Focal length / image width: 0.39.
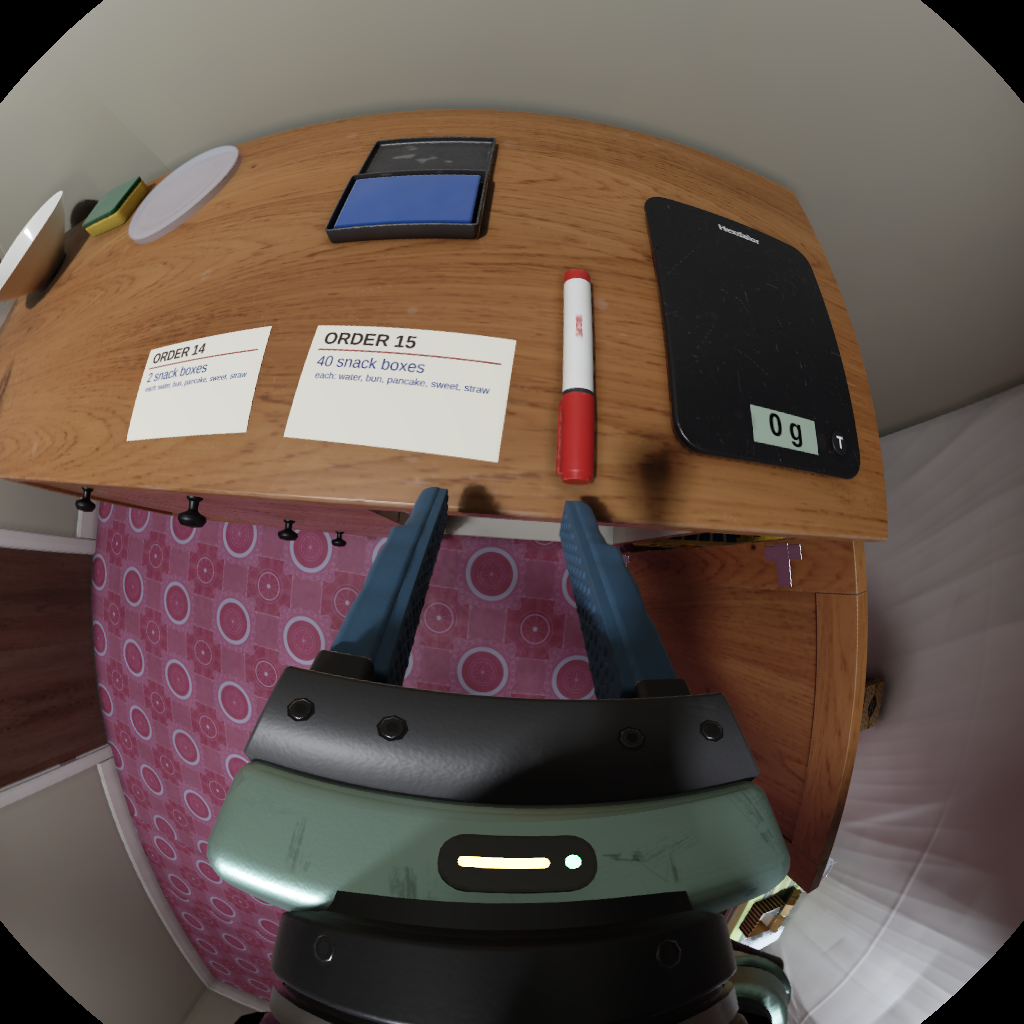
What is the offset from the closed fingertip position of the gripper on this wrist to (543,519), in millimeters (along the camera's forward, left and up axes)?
(45, -20, -4)

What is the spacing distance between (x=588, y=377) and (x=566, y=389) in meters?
0.014

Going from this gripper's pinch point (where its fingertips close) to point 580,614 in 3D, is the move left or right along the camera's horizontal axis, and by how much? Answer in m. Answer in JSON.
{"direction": "right", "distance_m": 0.024}

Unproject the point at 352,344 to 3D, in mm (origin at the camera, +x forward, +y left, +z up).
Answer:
(211, 96, 101)

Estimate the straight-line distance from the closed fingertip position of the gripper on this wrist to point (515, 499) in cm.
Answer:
3.9

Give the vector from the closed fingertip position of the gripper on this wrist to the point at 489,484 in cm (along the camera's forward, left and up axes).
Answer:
(3.8, 0.9, 1.4)

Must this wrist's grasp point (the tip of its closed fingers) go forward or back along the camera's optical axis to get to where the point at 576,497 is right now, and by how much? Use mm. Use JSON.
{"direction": "forward", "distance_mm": 40}

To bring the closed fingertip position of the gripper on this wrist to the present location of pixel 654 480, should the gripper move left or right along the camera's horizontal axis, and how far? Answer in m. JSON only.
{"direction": "right", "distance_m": 0.084}

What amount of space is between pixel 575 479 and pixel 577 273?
13.1 cm

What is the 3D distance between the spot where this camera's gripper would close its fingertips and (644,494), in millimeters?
89

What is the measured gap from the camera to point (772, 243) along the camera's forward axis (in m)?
0.231

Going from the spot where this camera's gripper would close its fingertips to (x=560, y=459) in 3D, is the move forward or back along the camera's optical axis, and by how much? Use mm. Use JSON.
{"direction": "forward", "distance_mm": 32}

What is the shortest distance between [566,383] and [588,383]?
1.2 centimetres

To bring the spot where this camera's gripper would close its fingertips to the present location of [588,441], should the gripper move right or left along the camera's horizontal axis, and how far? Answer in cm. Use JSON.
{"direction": "right", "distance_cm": 4.2}

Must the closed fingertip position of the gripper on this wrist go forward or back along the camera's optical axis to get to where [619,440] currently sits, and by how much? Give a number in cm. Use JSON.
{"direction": "forward", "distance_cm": 4.6}

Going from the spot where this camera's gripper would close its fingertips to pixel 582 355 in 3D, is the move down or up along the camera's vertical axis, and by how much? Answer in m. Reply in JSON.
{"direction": "up", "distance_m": 0.085}

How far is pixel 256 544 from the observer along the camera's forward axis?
3.124 ft

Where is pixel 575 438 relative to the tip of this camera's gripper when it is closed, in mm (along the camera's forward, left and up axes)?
(26, -35, 37)

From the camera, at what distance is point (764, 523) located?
0.215 meters

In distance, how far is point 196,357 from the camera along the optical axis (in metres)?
0.203
